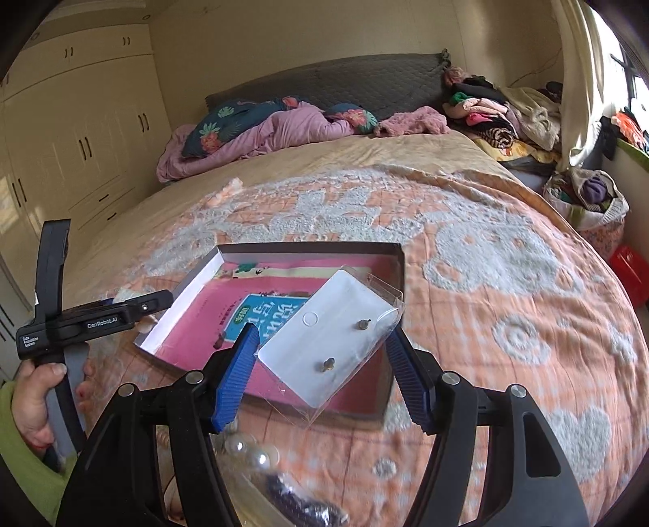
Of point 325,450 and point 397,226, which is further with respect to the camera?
point 397,226

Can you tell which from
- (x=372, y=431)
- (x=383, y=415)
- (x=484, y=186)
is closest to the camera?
(x=383, y=415)

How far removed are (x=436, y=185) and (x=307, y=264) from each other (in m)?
0.406

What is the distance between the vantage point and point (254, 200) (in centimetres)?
66.0

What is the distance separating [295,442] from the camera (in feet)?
0.572

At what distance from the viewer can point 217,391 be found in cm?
6.5

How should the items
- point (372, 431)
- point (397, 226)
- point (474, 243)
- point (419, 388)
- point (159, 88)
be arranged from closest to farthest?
point (419, 388) → point (372, 431) → point (474, 243) → point (397, 226) → point (159, 88)

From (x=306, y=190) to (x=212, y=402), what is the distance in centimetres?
63.0

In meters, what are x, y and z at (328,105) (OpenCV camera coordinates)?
(0.048, -1.253, 1.645)

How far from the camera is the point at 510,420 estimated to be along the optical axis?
47mm

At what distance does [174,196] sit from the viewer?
1065 mm

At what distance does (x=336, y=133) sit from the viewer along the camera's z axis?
4.222 feet

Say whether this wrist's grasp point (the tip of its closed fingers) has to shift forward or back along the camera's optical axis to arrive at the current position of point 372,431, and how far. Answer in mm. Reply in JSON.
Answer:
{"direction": "forward", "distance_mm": 41}

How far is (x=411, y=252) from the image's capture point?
0.352 m

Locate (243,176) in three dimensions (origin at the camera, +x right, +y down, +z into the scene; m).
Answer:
(-0.340, -0.387, 0.987)

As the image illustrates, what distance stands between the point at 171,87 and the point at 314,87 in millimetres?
1749

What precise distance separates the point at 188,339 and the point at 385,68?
6.731ft

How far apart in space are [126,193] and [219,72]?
149.8 centimetres

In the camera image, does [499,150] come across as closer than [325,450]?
No

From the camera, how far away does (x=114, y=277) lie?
0.479 m

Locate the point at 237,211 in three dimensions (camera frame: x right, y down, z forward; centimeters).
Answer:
(-21.9, -14.0, 60.5)

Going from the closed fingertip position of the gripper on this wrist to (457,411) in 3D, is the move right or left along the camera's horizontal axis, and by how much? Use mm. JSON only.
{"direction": "right", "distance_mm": 36}

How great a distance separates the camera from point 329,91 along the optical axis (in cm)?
159.5

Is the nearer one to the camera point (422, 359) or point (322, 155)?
point (422, 359)

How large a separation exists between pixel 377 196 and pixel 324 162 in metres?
0.431

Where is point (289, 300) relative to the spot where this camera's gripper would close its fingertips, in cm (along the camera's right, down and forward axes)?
(-4.3, 0.6, 18.4)

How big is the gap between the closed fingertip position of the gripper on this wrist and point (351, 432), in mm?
114
